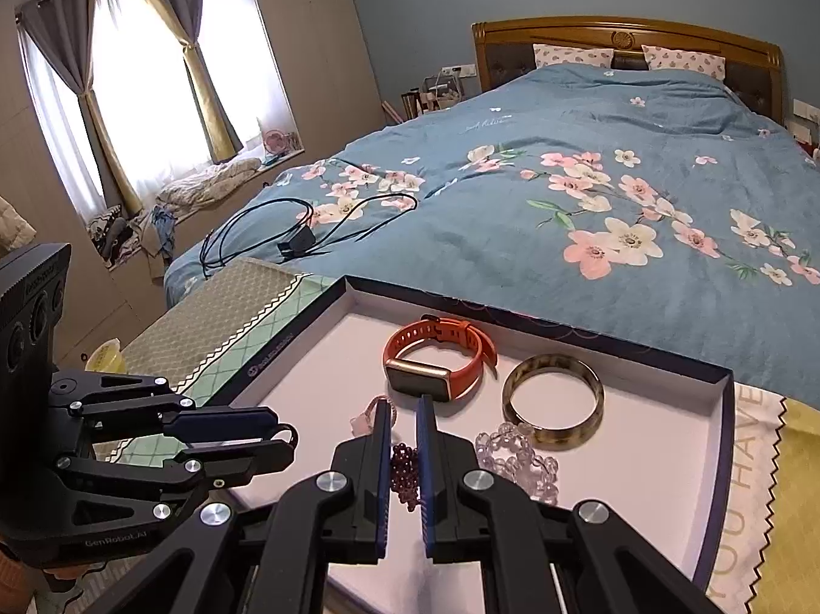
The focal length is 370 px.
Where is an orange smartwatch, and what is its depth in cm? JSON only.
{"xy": [406, 376], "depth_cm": 22.6}
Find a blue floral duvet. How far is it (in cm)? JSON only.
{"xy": [636, 206], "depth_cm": 47.6}
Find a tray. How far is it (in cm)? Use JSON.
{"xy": [659, 455], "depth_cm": 16.0}
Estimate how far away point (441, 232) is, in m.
0.499
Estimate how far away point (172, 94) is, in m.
1.770
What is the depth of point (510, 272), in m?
0.428
